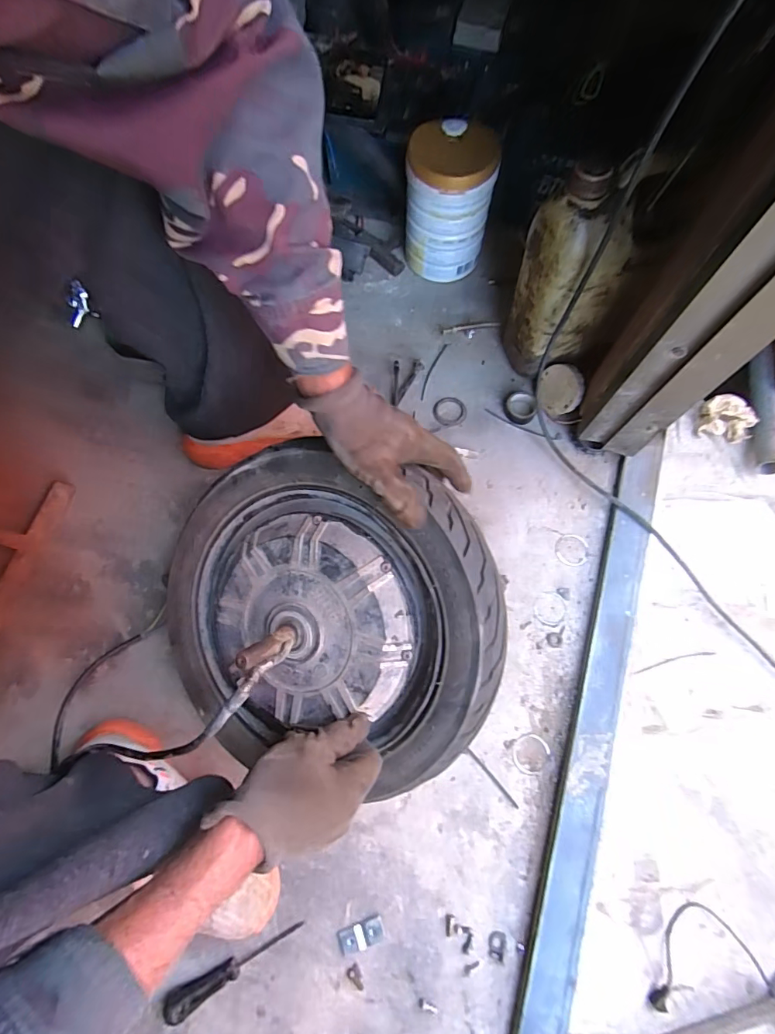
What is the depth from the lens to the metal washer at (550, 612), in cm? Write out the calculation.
Edges: (550, 592), (550, 627)
Physical size across the view ~ 4.6 cm
Size in the image = 627 - 592 = 35 px
Focal length ~ 460 px
Distance = focal length * physical size / size in the image = 460 * 4.6 / 35 = 60.5 cm
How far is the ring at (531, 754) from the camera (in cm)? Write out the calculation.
Edges: (530, 733), (530, 775)
Physical size across the view ~ 5.0 cm
Size in the image = 775 - 733 = 42 px
Distance = focal length * physical size / size in the image = 460 * 5.0 / 42 = 54.8 cm
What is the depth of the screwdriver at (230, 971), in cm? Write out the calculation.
Edges: (168, 1026), (299, 921)
Physical size across the view ~ 17.6 cm
Size in the image = sqrt((299 - 168)**2 + (1026 - 921)**2) = 168 px
Distance = focal length * physical size / size in the image = 460 * 17.6 / 168 = 48.2 cm
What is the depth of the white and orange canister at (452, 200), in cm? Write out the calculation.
Edges: (453, 119), (451, 282)
Physical size across the view ~ 24.5 cm
Size in the image = sqrt((453 - 451)**2 + (282 - 119)**2) = 163 px
Distance = focal length * physical size / size in the image = 460 * 24.5 / 163 = 69.1 cm
